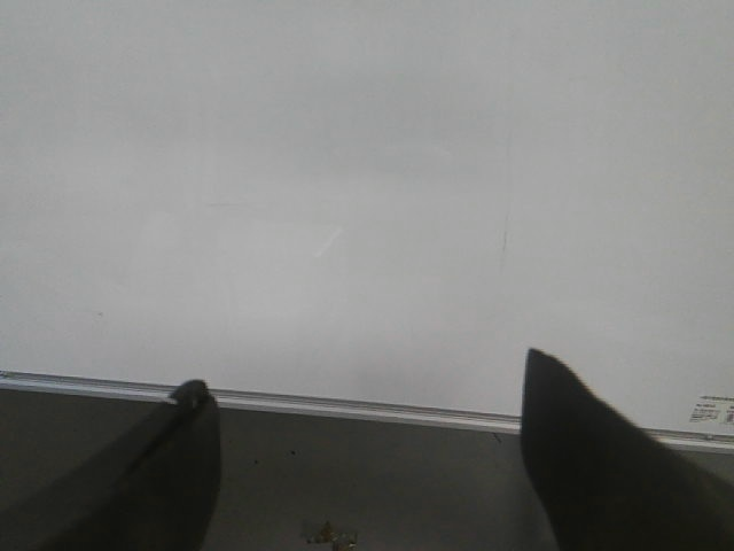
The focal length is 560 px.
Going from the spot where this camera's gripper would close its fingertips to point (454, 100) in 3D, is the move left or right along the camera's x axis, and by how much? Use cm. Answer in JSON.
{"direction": "right", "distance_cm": 4.5}

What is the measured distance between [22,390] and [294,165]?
11.77 inches

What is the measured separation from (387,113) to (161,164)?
0.442 ft

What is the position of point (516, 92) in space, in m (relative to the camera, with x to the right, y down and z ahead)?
(0.079, -0.087, 0.291)

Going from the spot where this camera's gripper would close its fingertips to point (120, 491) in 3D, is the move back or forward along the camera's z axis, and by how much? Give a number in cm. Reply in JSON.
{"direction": "back", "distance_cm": 4.2}

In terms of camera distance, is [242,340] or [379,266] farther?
[242,340]

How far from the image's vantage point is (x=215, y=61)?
0.294 metres

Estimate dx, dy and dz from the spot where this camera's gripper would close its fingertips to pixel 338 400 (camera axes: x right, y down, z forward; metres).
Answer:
(-0.021, 0.071, 0.306)

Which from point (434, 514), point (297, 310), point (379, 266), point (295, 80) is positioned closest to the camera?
point (295, 80)

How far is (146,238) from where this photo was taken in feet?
1.174

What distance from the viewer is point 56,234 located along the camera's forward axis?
0.362m

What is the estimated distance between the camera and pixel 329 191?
33.0 centimetres

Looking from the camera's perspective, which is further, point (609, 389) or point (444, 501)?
point (444, 501)

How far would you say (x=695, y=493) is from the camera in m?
0.070

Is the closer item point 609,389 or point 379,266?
point 379,266

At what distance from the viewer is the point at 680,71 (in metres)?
0.279

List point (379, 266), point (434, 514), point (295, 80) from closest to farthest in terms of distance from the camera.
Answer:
point (295, 80), point (379, 266), point (434, 514)

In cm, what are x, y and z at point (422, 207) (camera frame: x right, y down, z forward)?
(3.5, -3.2, 33.0)

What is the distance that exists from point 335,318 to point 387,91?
6.15 inches

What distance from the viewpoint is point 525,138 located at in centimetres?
30.4

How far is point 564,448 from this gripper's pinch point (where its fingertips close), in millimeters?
37

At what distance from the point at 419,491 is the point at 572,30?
0.947 m

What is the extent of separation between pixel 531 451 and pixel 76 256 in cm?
34.2

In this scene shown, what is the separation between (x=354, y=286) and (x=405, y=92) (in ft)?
0.422

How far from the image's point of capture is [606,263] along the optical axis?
1.119 ft

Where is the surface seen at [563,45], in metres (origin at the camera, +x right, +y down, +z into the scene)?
(0.097, -0.105, 0.277)

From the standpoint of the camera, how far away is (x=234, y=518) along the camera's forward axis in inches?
40.48
